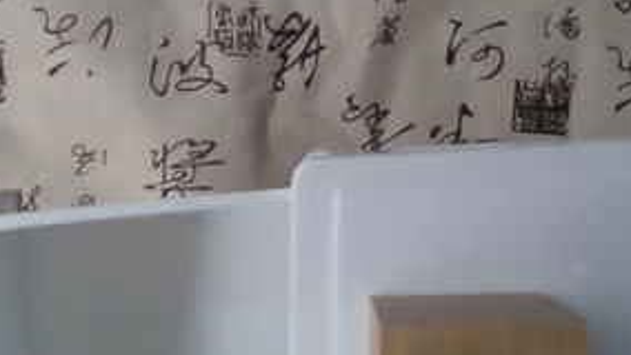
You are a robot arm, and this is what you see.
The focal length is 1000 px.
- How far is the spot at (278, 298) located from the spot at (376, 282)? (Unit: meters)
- The distance is about 0.112 meters.
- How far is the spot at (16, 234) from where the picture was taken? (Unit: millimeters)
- It's 431 millimeters away.
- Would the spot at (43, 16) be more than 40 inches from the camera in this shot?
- No
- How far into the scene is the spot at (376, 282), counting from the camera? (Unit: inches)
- Depth: 13.3 inches.
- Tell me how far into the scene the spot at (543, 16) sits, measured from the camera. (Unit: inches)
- Maybe 20.9 inches.
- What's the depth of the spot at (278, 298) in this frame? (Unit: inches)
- Roughly 17.4 inches from the viewpoint.
